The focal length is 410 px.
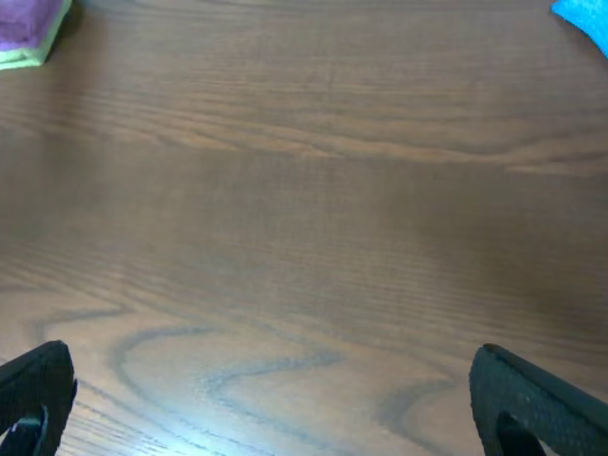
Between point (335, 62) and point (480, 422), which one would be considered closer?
point (480, 422)

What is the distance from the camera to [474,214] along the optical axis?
0.35m

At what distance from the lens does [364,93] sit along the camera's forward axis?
16.58 inches

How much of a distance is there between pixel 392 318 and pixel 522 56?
282mm

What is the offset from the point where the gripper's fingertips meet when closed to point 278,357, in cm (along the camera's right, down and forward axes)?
(-1.3, 7.0, 23.7)

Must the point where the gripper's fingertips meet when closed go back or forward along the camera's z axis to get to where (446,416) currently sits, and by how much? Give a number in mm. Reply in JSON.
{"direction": "forward", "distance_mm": 203}

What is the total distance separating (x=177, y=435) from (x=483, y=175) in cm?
33.3

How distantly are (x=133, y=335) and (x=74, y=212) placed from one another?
0.535 ft

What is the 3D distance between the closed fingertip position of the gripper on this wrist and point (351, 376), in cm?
24.1

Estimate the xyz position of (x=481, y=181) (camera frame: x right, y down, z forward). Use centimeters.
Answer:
(15.0, -3.9, 36.3)

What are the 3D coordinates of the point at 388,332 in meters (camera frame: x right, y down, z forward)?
(0.064, 0.081, 0.326)

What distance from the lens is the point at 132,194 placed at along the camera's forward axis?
0.42 meters

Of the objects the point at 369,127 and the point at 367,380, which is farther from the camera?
the point at 369,127

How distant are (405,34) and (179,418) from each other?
0.43m

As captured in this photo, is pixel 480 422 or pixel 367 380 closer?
pixel 480 422

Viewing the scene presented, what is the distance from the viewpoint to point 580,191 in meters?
0.35

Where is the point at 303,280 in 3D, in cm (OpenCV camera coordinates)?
(-0.1, 4.5, 35.4)

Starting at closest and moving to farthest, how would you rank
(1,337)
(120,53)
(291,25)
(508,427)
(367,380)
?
(508,427), (367,380), (1,337), (291,25), (120,53)

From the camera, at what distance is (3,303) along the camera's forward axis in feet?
1.30

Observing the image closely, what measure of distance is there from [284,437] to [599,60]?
0.42 m

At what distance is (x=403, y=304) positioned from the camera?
0.33m

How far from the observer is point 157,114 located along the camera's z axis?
0.46 metres

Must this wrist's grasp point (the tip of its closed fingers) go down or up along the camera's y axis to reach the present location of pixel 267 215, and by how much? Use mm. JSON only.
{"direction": "up", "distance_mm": 46}

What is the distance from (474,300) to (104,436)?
1.046ft

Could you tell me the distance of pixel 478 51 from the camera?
418 millimetres

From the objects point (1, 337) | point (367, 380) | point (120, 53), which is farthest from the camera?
point (120, 53)

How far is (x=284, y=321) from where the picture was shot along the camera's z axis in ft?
1.12
